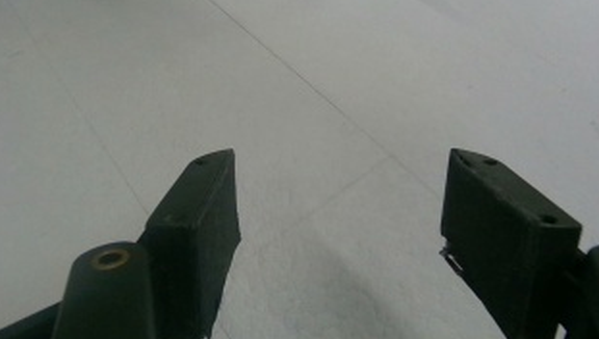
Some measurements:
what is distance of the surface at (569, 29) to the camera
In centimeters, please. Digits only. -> 23
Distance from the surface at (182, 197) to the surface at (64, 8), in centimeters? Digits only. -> 21
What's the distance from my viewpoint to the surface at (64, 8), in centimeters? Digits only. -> 23
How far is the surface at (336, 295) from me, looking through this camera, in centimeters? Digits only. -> 14
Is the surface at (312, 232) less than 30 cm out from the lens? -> Yes.
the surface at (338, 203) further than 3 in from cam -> Yes.
